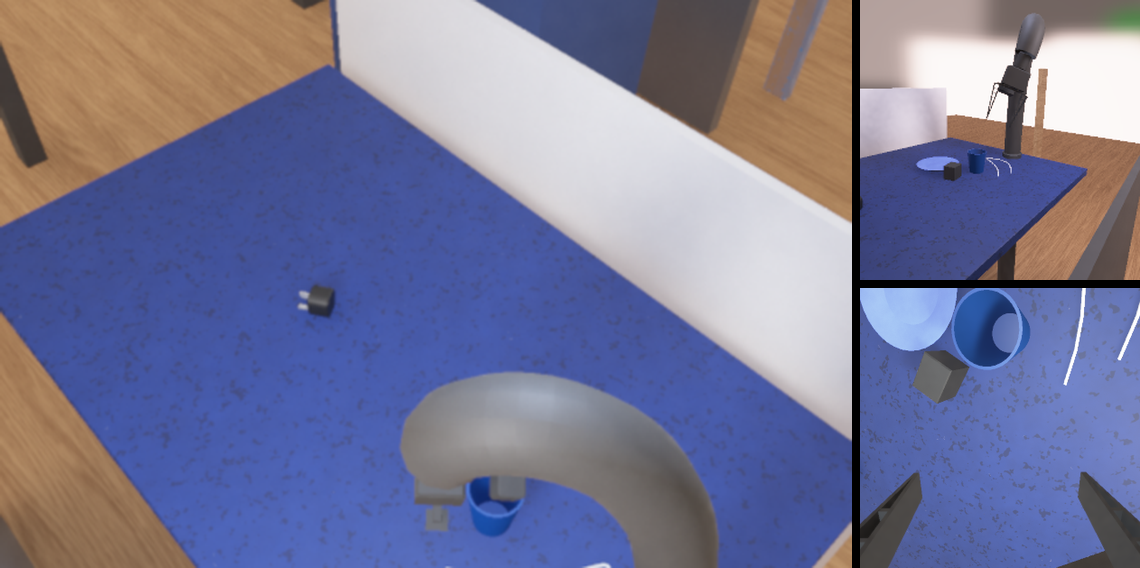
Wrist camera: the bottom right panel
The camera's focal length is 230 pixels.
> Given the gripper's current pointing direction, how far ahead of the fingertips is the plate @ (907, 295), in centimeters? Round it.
The forward offset of the plate @ (907, 295) from the gripper's fingertips along the tool axis is 26 centimeters.
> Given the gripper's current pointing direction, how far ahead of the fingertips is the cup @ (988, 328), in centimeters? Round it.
The forward offset of the cup @ (988, 328) from the gripper's fingertips along the tool axis is 20 centimeters.
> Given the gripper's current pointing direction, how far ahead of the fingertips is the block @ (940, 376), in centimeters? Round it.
The forward offset of the block @ (940, 376) from the gripper's fingertips along the tool axis is 19 centimeters.
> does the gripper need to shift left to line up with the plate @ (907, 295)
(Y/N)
Y.
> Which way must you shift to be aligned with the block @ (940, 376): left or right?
To grasp the block @ (940, 376), the jaws have to slide left.
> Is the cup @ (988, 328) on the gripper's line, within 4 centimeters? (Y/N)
N.
